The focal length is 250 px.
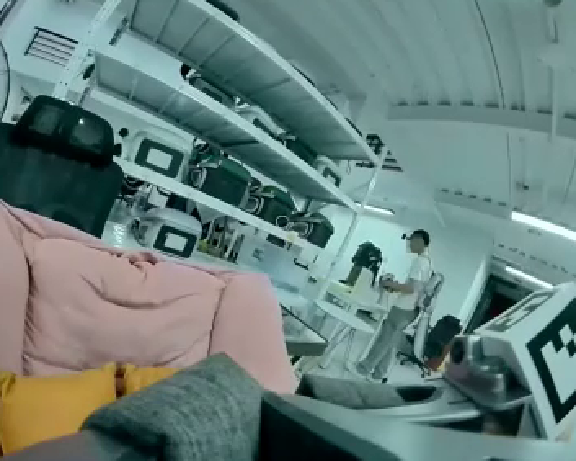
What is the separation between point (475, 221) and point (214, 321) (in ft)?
17.44

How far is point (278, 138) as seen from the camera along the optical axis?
1693 millimetres

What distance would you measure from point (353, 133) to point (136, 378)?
5.971 feet

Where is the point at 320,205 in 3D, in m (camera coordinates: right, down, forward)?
(0.297, -0.232, 2.282)

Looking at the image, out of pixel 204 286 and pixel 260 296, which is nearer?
pixel 204 286

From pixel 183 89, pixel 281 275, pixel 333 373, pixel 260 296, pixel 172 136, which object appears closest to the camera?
pixel 260 296

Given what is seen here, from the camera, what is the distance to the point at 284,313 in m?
1.17

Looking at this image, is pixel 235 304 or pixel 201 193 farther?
pixel 201 193

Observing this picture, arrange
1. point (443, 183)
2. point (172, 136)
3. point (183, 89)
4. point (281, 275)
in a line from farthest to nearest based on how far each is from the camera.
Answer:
point (443, 183) > point (281, 275) > point (172, 136) > point (183, 89)

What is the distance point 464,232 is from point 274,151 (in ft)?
15.06

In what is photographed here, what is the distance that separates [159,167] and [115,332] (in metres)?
1.05

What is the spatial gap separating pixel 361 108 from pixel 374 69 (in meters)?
0.44

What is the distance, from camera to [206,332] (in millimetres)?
481

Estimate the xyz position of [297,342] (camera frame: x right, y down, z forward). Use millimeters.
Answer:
(45, 416, 866)

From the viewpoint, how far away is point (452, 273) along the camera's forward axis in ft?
14.13

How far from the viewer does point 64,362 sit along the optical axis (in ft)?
0.84

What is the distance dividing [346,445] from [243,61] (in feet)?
5.48

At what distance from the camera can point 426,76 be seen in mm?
2072

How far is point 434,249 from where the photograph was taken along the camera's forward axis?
461.1 centimetres

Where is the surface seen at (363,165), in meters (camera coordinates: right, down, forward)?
(1.541, -1.335, 5.089)

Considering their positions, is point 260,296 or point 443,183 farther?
point 443,183

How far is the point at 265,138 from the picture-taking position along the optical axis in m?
1.30

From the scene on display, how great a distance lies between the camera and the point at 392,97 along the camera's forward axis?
102.42 inches
